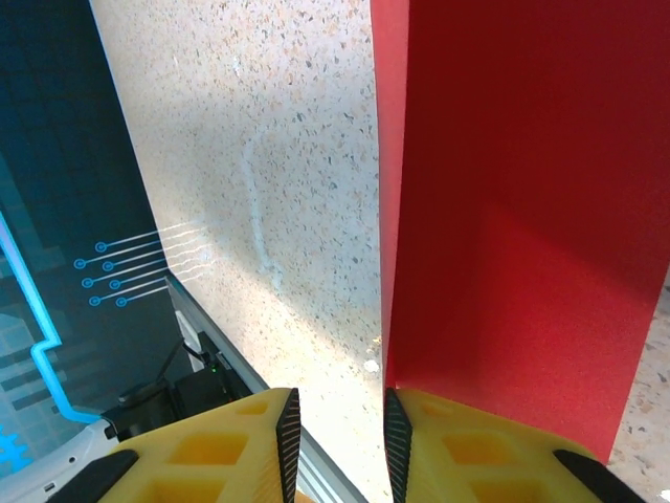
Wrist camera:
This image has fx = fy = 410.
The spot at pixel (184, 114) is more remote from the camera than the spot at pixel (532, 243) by 9.4 inches.
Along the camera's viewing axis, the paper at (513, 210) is 4.6 inches out.
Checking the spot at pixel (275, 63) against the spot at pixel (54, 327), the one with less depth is the spot at pixel (275, 63).
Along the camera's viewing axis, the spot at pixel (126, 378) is 31.1 inches out.
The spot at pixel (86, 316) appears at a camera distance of 28.5 inches.
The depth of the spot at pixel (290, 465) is 3.2 inches.
